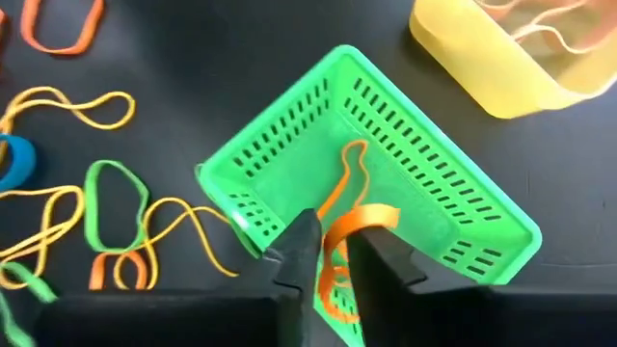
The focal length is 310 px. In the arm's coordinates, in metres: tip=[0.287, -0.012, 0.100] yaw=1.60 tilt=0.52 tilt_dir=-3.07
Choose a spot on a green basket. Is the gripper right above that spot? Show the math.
Green basket: pixel (463, 208)
Where the gripper would land: (326, 223)
Error right in the picture: about 0.083 m
Error up in the picture: about 0.010 m
Picture right, in the arm's axes = (cos(yaw), sin(yaw)) = (cos(1.60), sin(1.60)) = (-0.029, 1.000)
Picture up, in the arm's axes = (-sin(yaw), cos(yaw)) = (-1.000, -0.029)
Move = error right * picture right + error up * picture up = 0.083 * (-0.029, 1.000) + 0.010 * (-1.000, -0.029) = (-0.012, 0.083) m
Goal = tip + move = (0.287, -0.012) + (-0.012, 0.083) = (0.275, 0.071) m
Distance to move = sqrt((-0.012)^2 + 0.083^2) = 0.084 m
Lined up (within 0.02 m)? 0.084 >= 0.02, so no
